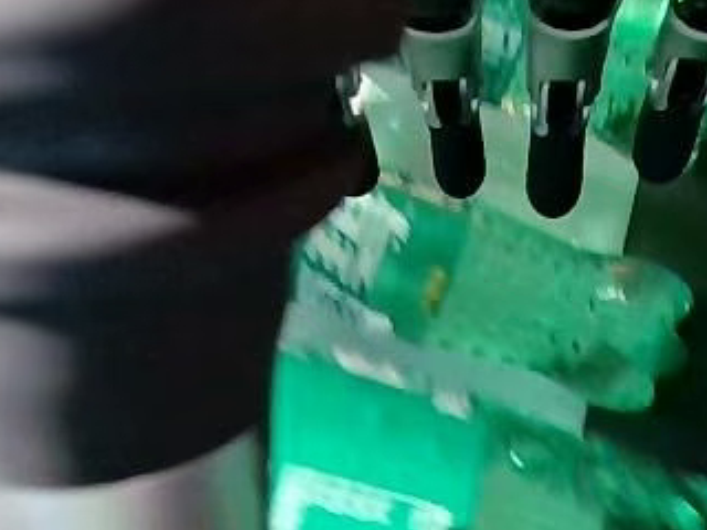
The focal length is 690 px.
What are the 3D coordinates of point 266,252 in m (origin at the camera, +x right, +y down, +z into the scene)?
(-0.007, -0.001, 0.060)

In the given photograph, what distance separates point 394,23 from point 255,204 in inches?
0.76

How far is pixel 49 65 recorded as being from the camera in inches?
1.78

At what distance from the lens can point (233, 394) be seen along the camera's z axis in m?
0.066

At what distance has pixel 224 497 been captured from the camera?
2.79 inches

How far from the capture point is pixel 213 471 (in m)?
0.069

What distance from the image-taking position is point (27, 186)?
52mm

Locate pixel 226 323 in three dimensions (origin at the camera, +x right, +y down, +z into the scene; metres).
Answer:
(-0.011, 0.005, 0.062)

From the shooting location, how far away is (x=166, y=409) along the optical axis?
0.063 meters

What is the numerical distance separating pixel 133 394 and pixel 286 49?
0.100 feet

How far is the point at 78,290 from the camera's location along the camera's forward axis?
53 millimetres

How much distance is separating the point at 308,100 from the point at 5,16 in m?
0.021

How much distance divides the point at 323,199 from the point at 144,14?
2.1 cm

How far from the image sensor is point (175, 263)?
5.5 centimetres

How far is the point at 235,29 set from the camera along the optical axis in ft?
0.161

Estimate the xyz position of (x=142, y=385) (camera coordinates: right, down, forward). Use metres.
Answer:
(-0.017, 0.010, 0.061)
